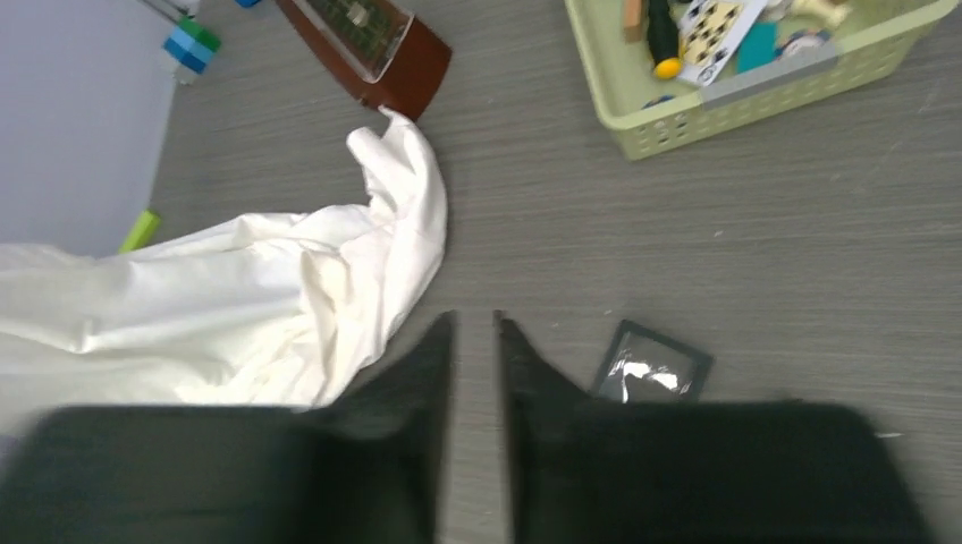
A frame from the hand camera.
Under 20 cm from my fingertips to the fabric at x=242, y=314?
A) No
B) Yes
A
